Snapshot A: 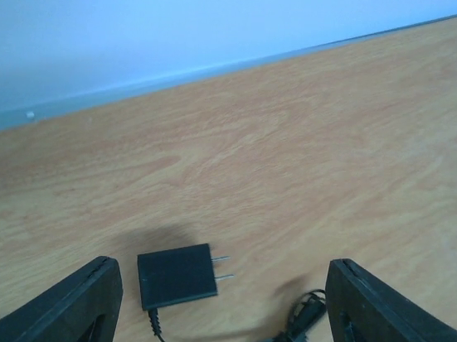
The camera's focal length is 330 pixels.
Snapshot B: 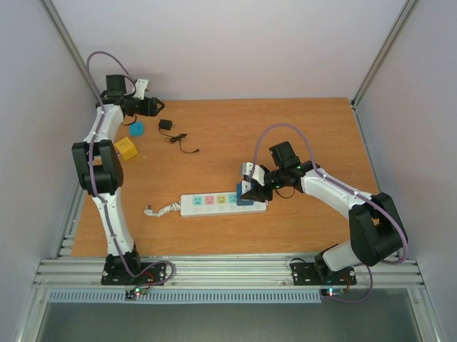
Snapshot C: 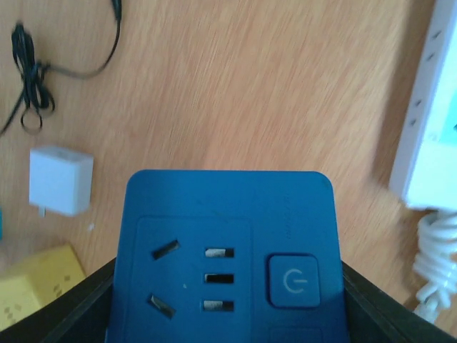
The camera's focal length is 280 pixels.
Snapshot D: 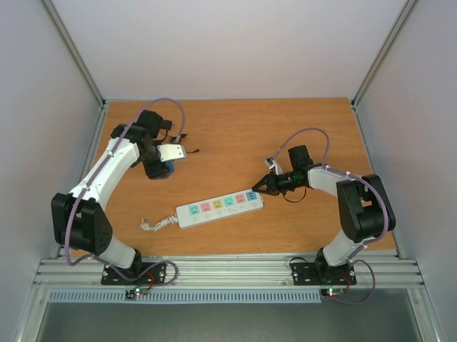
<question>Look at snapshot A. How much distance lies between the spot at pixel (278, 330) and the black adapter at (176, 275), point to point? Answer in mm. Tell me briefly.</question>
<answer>approx 89 mm</answer>
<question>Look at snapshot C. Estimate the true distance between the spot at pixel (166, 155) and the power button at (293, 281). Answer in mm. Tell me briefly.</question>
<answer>Around 199 mm.</answer>
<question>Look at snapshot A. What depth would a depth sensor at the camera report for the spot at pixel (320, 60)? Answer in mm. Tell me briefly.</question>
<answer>Maybe 360 mm.</answer>
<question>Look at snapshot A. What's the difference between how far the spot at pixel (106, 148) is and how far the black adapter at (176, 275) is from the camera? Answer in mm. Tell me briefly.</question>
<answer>Close to 47 mm.</answer>
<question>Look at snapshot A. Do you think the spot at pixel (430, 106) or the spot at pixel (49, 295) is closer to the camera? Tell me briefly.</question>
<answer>Looks like the spot at pixel (49, 295).</answer>
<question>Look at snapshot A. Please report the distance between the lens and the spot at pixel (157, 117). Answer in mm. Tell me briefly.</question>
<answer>Around 279 mm.</answer>
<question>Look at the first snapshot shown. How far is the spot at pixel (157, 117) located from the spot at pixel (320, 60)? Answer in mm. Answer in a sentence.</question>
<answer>My estimate is 199 mm.</answer>
